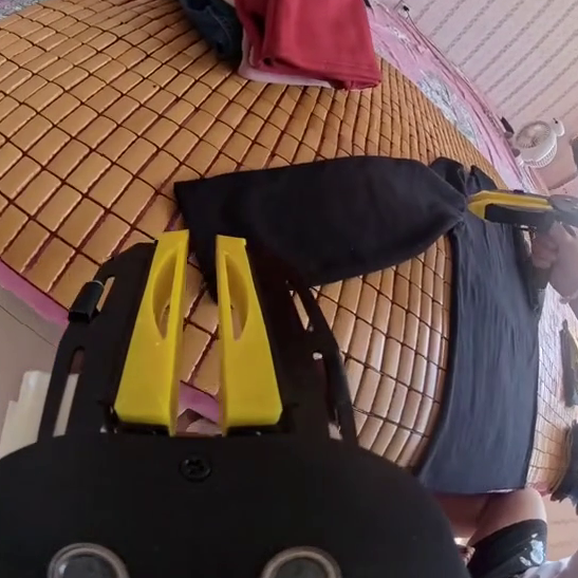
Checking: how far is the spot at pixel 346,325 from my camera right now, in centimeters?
27.7 cm
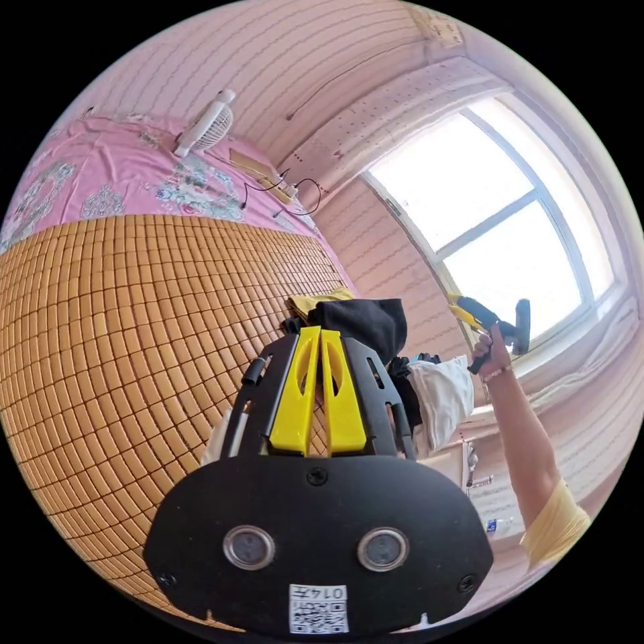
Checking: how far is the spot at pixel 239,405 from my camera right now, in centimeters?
7.0 cm
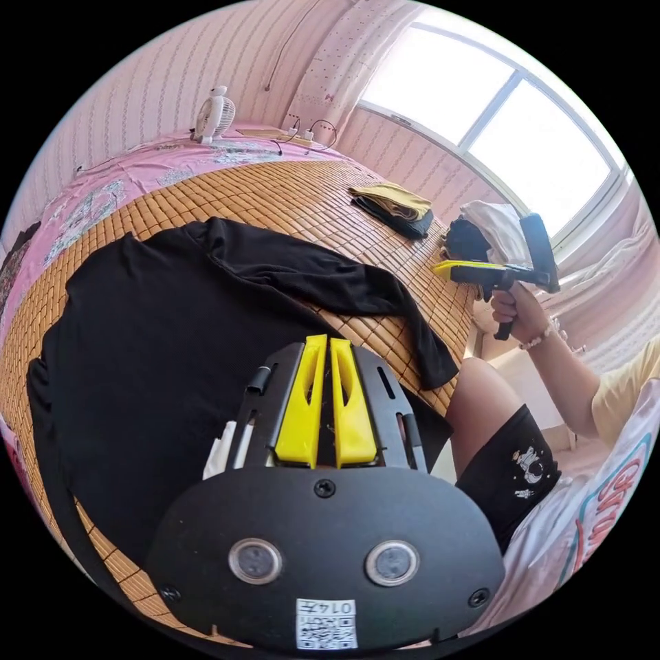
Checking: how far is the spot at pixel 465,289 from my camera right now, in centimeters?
49.3 cm
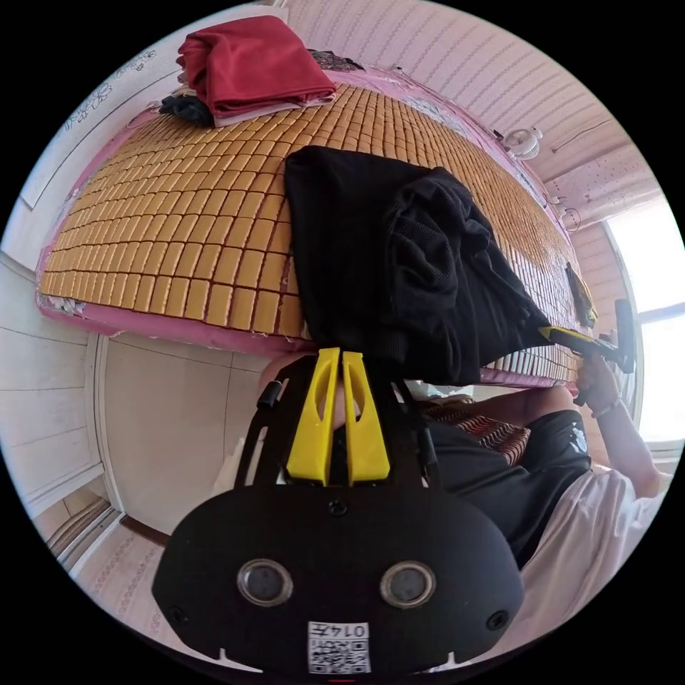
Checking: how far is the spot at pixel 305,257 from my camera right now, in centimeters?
17.9 cm
